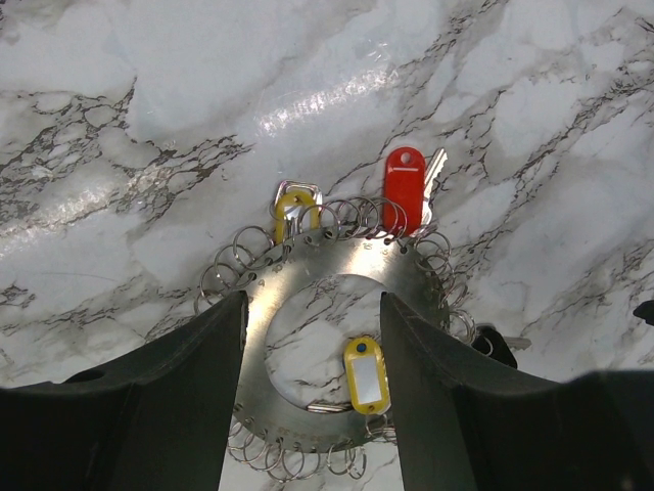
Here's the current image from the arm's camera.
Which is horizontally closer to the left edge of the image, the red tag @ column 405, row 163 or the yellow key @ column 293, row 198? the yellow key
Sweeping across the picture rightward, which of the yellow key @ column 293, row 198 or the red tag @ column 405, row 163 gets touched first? the yellow key
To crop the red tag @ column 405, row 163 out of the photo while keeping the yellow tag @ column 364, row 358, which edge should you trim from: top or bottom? top
